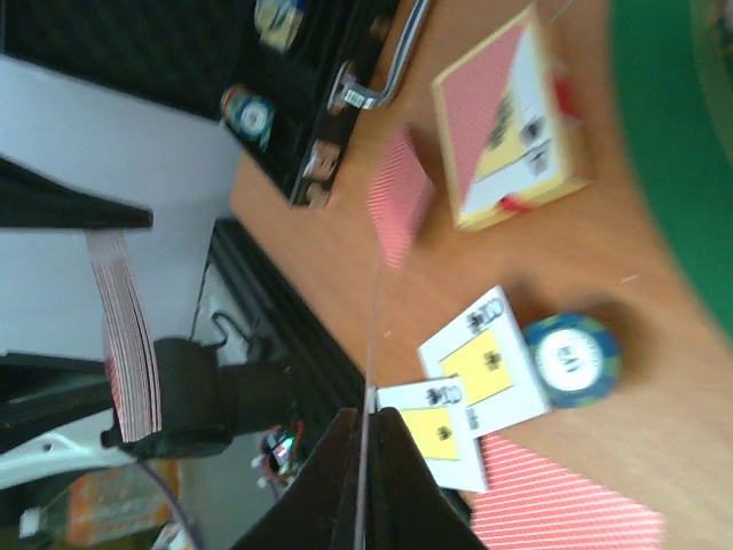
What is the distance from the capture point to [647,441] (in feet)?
0.604

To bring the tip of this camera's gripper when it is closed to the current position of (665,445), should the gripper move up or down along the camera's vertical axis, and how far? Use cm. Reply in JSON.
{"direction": "down", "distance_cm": 3.5}

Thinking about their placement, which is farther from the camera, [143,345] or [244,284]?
[244,284]

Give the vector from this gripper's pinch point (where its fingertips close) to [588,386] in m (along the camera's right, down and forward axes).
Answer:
(0.091, 0.013, 0.090)

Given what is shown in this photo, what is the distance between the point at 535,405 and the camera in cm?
20.3

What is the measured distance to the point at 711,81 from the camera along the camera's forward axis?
0.170 m

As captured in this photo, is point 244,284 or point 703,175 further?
point 244,284

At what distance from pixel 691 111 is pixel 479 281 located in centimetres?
12.4

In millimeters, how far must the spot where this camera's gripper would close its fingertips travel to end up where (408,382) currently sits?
209

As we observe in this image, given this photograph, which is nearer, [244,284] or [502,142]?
[502,142]

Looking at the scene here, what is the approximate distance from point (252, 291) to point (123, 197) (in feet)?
0.684

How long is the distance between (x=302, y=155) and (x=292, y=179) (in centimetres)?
2.2

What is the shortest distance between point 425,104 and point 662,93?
146 millimetres

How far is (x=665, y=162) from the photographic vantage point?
0.596 feet

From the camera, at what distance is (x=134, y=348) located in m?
0.134

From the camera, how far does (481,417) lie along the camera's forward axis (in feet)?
0.791

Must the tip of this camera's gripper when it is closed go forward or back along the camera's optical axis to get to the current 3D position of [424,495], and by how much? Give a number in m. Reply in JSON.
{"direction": "back", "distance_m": 0.037}

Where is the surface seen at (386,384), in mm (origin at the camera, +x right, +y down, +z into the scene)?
(14, 78, 317)

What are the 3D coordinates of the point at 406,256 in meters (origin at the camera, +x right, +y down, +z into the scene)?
(0.026, -0.012, 0.306)

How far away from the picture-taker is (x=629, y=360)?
19.1cm

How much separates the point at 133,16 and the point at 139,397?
1.467 feet

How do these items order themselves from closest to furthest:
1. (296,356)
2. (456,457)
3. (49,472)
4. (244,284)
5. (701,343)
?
(701,343)
(456,457)
(49,472)
(296,356)
(244,284)

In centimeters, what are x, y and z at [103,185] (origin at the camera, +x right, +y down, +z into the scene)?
(-31.5, -10.6, 53.1)

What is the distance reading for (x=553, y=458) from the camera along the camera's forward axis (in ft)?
0.711

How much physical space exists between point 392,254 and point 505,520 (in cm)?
17.5

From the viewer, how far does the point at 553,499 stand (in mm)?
215

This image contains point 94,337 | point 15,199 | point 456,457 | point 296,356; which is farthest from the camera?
point 94,337
